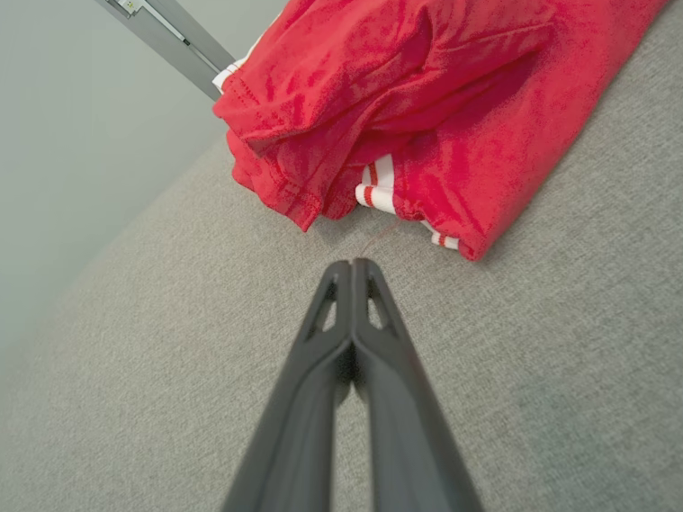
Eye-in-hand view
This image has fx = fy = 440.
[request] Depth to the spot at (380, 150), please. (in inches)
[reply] 7.7 inches
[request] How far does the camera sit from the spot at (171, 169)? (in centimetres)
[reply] 72.0 centimetres
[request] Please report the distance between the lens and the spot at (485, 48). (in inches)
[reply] 5.9 inches
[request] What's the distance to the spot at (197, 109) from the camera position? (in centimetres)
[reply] 67.8 centimetres
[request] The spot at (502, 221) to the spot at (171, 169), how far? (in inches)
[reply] 26.2 inches
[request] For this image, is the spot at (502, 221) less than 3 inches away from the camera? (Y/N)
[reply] N
